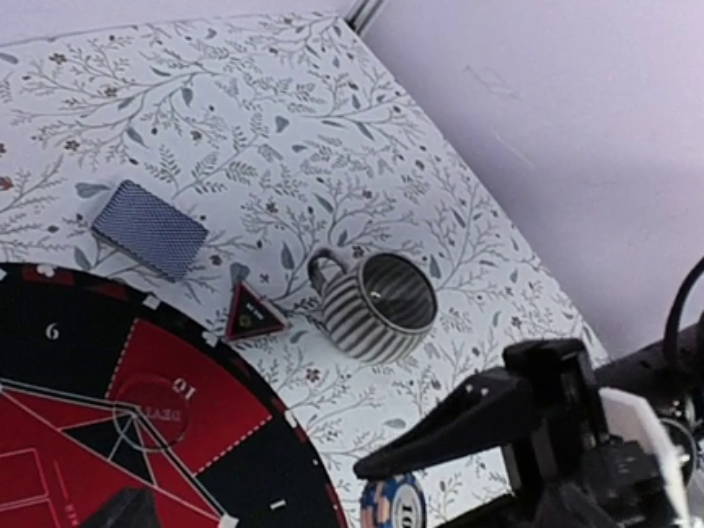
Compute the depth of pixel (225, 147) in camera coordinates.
Looks like 22.9 inches.

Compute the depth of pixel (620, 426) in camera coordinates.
Looks like 7.7 inches.

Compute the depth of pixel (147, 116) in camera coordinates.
Looks like 21.4 inches.

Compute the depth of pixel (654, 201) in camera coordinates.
Looks like 28.1 inches.

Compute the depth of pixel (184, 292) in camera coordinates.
Looks like 18.5 inches.

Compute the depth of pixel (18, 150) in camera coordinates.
Looks like 17.4 inches.

